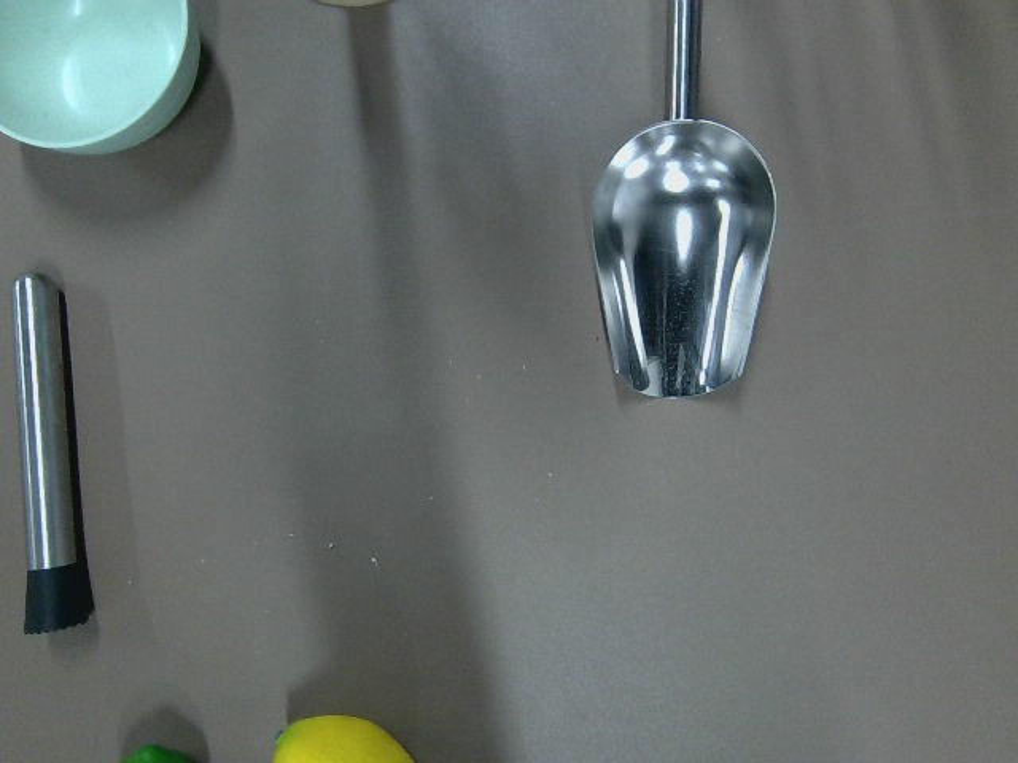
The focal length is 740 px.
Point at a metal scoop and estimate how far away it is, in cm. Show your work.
Location: (684, 197)
Opposite edges: (594, 198), (773, 198)
Span in pixels = 773 − 594 = 179 px
Actual span ≈ 9.4 cm
Depth = focal length × actual span ÷ span in pixels = 740 × 9.4 ÷ 179 = 38.9 cm
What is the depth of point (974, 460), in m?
0.410
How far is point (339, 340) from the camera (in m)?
0.435
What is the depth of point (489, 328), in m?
0.431
